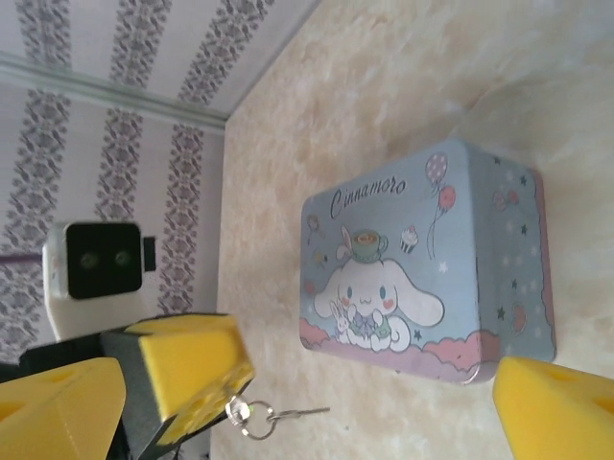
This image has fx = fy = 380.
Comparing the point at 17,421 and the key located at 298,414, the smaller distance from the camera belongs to the point at 17,421.
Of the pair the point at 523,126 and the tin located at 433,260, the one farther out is the point at 523,126.
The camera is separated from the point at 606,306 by 19.7 cm.
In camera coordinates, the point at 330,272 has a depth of 29.2 cm.
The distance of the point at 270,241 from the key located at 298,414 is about 24.5 cm.
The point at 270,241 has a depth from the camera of 57.3 cm.
